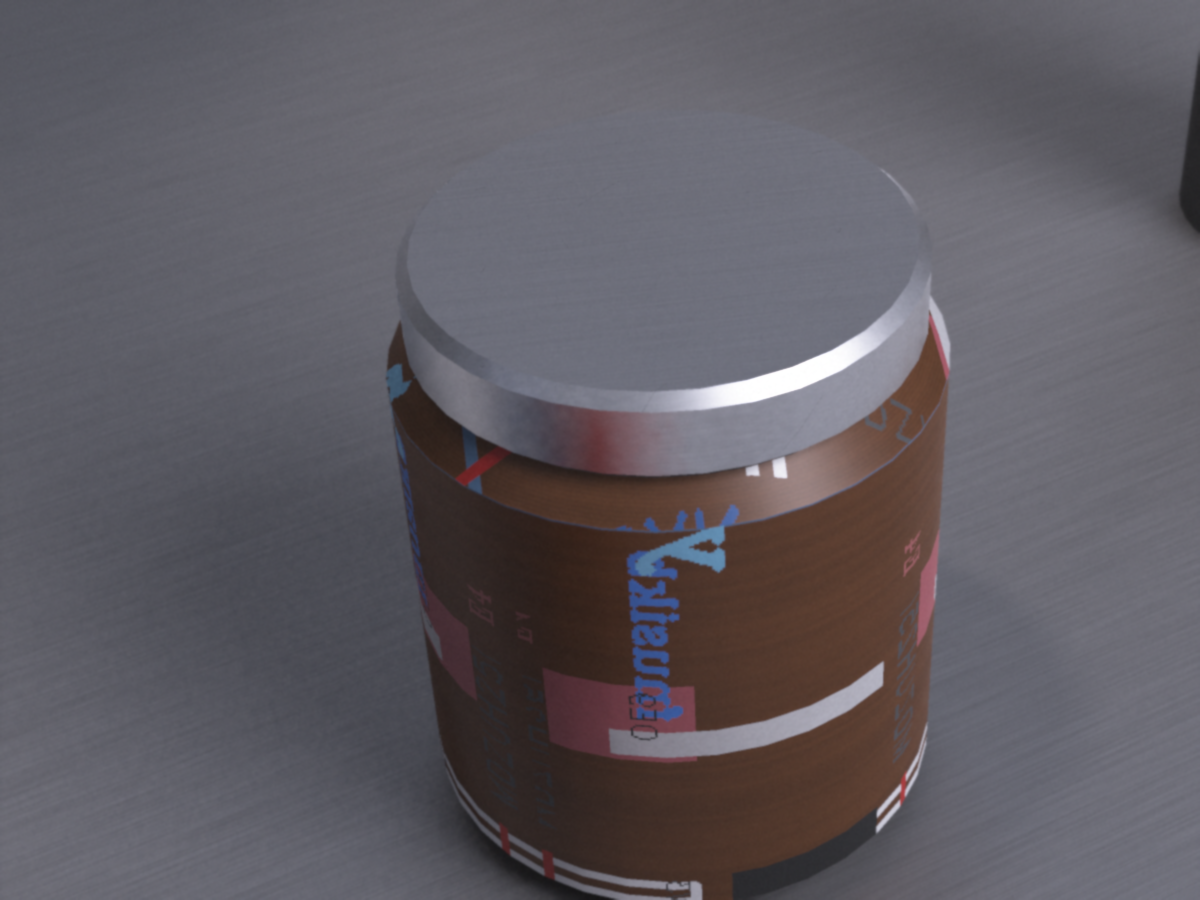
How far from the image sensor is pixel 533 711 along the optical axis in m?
0.317

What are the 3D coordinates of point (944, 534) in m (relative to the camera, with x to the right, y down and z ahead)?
(0.068, 0.017, 0.412)

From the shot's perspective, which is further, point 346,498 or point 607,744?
point 346,498

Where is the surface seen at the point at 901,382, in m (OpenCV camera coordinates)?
(0.043, -0.010, 0.297)

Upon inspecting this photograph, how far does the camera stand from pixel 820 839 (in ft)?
1.098

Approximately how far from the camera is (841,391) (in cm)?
28.5

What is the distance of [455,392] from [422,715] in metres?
0.106

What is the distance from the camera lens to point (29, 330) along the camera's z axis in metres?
0.486

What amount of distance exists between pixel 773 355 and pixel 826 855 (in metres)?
0.098

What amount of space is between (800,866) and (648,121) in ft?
0.404

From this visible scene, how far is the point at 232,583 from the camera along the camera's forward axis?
0.412 meters

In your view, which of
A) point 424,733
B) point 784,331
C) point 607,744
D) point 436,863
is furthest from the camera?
point 424,733

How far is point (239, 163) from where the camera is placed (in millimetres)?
540

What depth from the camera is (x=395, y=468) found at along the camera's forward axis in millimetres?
438

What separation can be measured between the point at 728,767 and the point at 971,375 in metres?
0.162

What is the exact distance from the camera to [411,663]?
0.392m

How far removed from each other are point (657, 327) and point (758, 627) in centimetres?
4.6

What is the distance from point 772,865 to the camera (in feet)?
1.093

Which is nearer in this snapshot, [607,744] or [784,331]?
[784,331]

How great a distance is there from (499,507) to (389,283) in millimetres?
208

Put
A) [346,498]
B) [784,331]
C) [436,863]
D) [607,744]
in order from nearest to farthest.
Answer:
[784,331]
[607,744]
[436,863]
[346,498]

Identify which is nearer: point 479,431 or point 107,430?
point 479,431

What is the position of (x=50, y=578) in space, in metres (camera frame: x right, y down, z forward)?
(-0.110, 0.026, 0.416)
